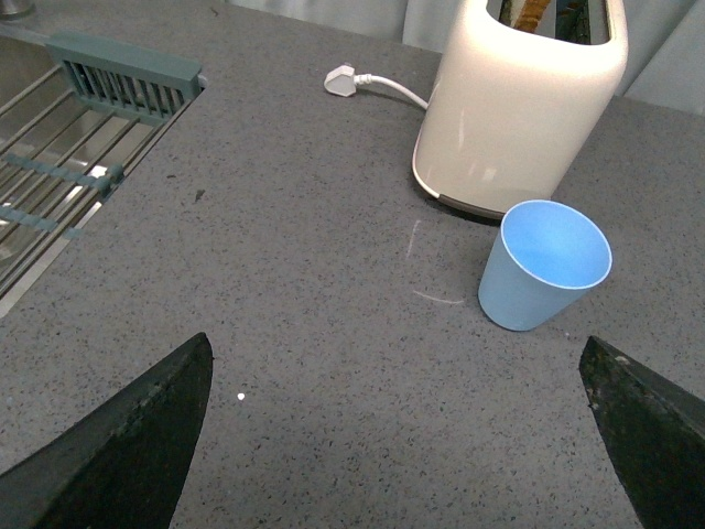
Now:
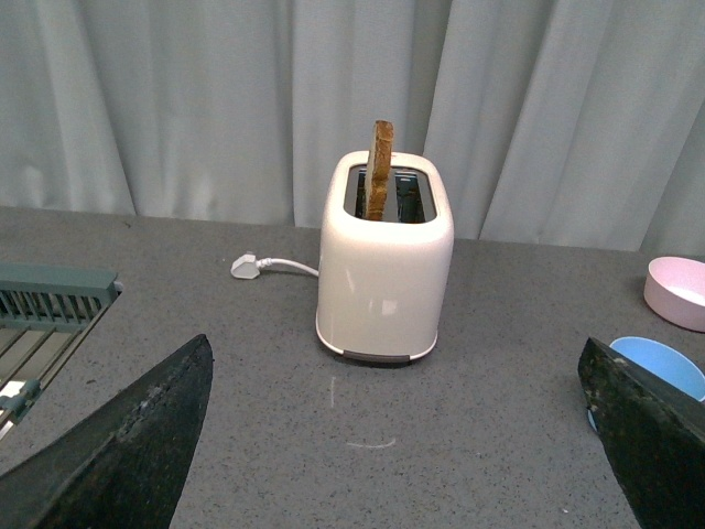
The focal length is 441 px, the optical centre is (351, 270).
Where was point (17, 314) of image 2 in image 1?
[102, 97]
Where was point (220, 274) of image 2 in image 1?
[312, 86]
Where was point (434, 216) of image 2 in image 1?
[606, 40]
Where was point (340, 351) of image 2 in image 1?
[436, 193]
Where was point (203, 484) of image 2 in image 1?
[274, 299]
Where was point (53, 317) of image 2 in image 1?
[137, 107]
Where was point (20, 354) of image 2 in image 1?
[105, 138]
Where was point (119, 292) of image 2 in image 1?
[202, 88]
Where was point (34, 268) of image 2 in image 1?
[118, 46]
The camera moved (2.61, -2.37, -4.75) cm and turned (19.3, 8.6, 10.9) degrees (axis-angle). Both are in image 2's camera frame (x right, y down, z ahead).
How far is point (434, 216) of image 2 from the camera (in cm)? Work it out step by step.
Same point in image 1: (606, 40)
Lens distortion: small
With the camera's turn undone = (606, 40) rotated by (-19.3, -8.6, -10.9) degrees = (475, 184)
Parallax in x = 475 - 434 = 41 px
Pixels from centre = 475 - 351 = 124 px
Depth = (focal length · move right - pixels from centre · move ahead) / parallax = (441 · 2.61 - 124 · (-4.75)) / 41 = (1151.01 - (-589)) / 41 = 1740.01 / 41 = 42.4 cm
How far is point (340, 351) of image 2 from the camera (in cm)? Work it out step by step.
Same point in image 1: (436, 193)
Lens distortion: small
With the camera's turn undone = (436, 193) rotated by (-19.3, -8.6, -10.9) degrees = (367, 334)
Parallax in x = 367 - 340 = 27 px
Pixels from centre = 367 - 351 = 16 px
Depth = (focal length · move right - pixels from centre · move ahead) / parallax = (441 · 2.61 - 16 · (-4.75)) / 27 = (1151.01 - (-76)) / 27 = 1227.01 / 27 = 45.4 cm
